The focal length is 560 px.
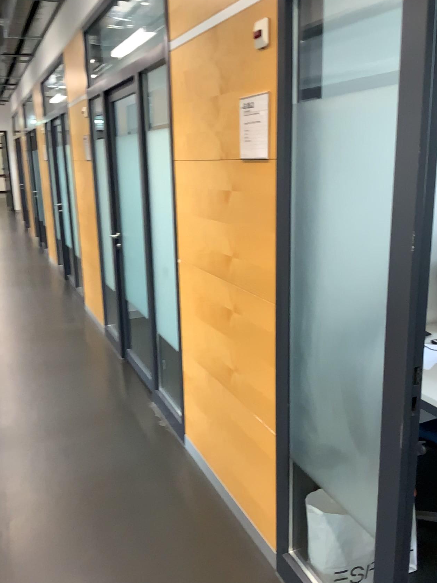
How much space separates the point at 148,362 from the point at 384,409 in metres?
2.55

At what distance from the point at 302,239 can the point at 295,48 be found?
0.60 meters

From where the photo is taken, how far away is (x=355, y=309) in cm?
156

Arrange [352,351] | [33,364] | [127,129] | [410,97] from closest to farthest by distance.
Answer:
[410,97]
[352,351]
[127,129]
[33,364]

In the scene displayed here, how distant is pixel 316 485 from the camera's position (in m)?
2.05

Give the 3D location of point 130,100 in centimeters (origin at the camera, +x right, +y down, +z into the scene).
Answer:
(-50, -108, 313)

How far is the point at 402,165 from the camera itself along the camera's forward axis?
4.09 feet

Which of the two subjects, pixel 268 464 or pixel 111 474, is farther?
pixel 111 474

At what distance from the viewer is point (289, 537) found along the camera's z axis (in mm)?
2150

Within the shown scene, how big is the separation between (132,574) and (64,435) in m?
1.25

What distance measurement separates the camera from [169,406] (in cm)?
346

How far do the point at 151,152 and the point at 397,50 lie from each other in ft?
4.09

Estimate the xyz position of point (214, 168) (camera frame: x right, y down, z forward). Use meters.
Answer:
(-0.02, -0.51, 2.30)

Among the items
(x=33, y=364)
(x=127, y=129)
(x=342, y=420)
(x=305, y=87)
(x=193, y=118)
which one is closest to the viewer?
(x=342, y=420)

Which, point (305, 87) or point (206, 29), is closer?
point (305, 87)

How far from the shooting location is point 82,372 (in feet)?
13.8

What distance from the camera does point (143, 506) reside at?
260 centimetres

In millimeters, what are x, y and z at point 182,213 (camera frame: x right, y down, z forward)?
(-160, -349, 2473)

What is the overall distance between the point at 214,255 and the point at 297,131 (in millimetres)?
780

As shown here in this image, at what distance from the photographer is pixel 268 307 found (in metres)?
2.08

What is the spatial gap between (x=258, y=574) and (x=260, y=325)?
961 millimetres

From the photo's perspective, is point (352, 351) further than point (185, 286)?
No

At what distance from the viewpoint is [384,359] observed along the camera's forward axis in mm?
1393
